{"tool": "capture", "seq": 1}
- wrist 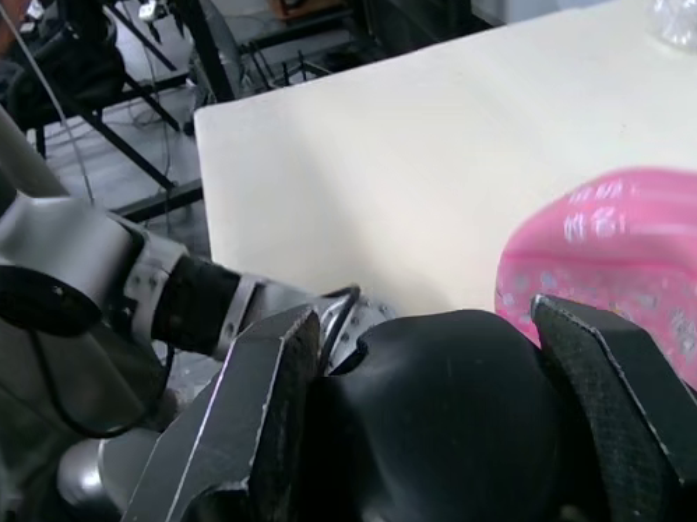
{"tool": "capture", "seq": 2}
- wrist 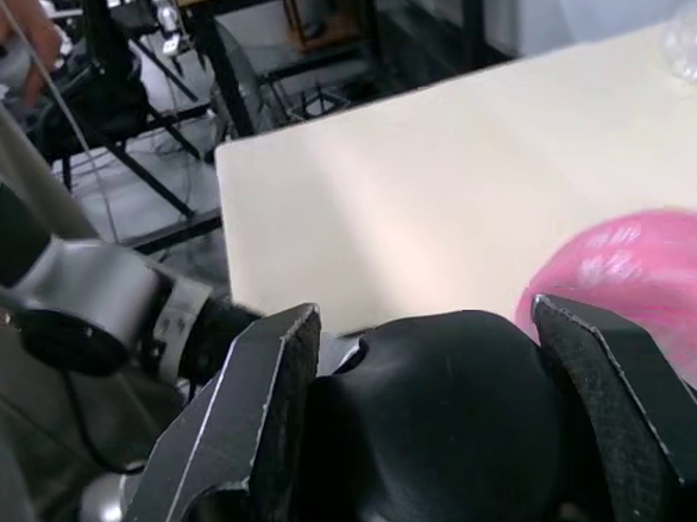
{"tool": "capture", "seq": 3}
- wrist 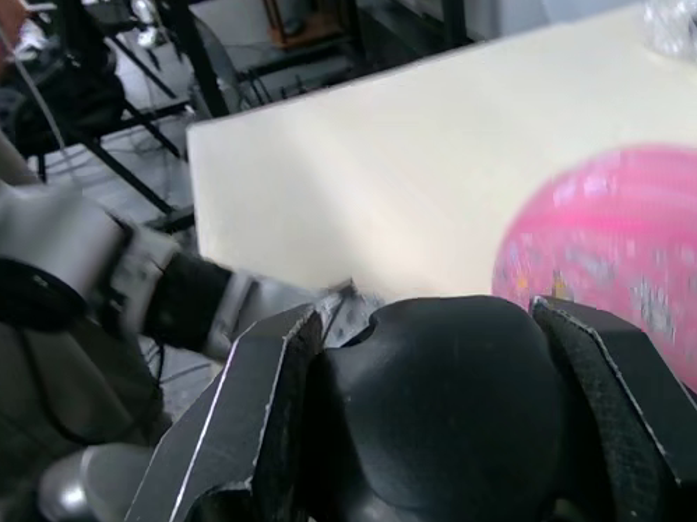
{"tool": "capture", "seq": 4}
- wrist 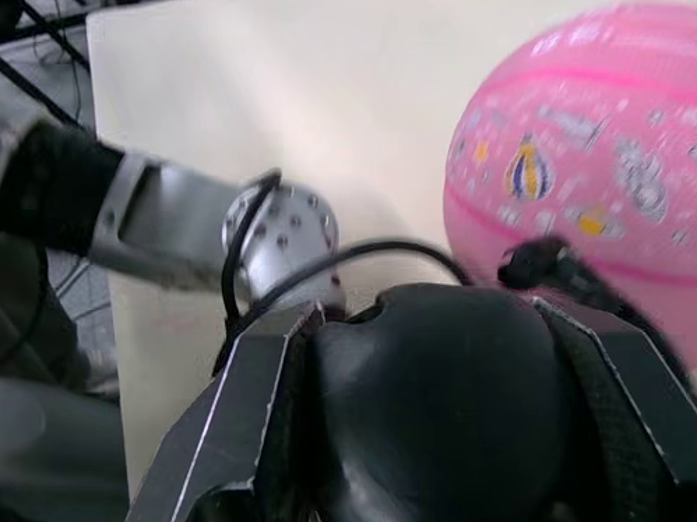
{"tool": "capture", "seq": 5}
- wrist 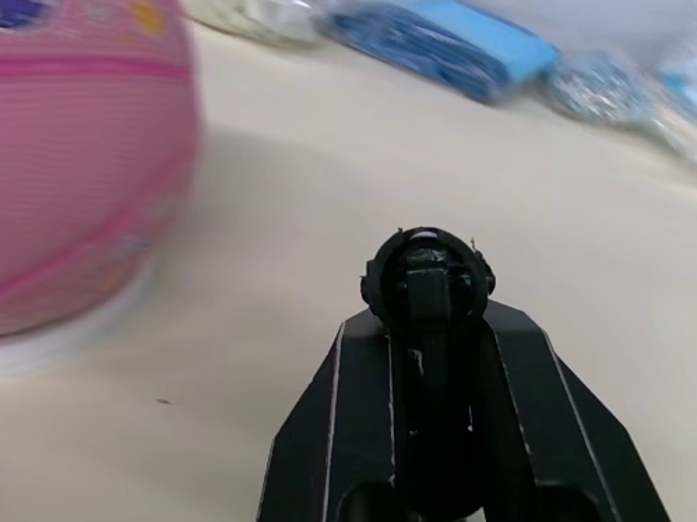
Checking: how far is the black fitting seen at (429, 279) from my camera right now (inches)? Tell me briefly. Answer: Maybe 3.1 in.
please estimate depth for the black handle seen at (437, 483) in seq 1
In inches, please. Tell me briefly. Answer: Roughly 2.7 in from the viewpoint.
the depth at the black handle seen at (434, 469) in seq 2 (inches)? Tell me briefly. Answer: 2.8 in, roughly.
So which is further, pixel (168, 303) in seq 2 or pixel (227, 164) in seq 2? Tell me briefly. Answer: pixel (227, 164) in seq 2
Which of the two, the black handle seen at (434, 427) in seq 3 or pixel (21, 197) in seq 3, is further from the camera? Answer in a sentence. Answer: Pixel (21, 197) in seq 3 is more distant.
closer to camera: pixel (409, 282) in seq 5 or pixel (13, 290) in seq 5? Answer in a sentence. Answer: It looks like pixel (409, 282) in seq 5 is nearer.
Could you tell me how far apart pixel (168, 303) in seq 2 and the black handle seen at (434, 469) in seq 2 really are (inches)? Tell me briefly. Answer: Looks like 12.0 in.
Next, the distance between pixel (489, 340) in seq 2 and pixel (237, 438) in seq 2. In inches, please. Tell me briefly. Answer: Roughly 1.7 in in a straight line.
